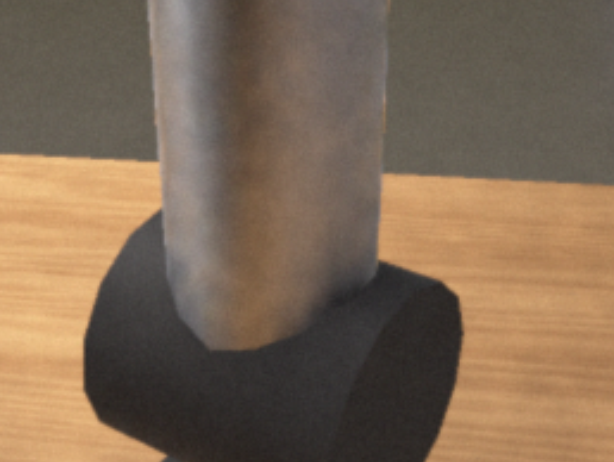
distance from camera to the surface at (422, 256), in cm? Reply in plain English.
The picture puts the surface at (422, 256) at a depth of 66.2 cm.
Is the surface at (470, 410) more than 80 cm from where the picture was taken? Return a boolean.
false
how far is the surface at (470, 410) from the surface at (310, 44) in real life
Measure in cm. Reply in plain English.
As the crow flies, the surface at (310, 44) to the surface at (470, 410) is 27.2 cm.
